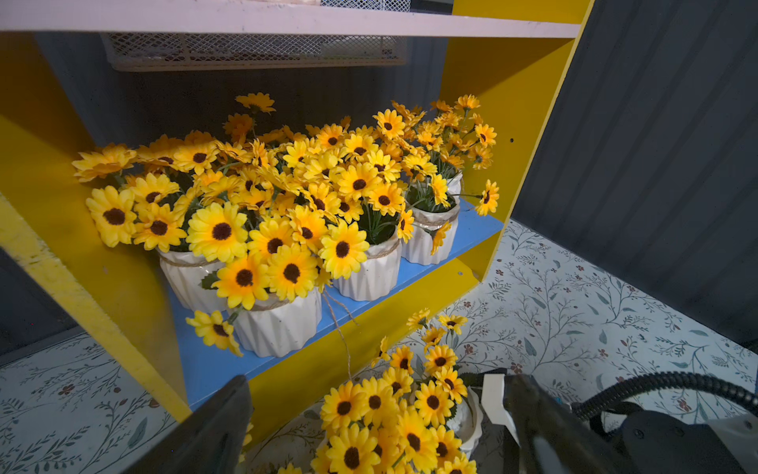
Weighing the sunflower near [109, 204] against the white ribbed pot near [185, 269], the one closer to the hand is the sunflower.
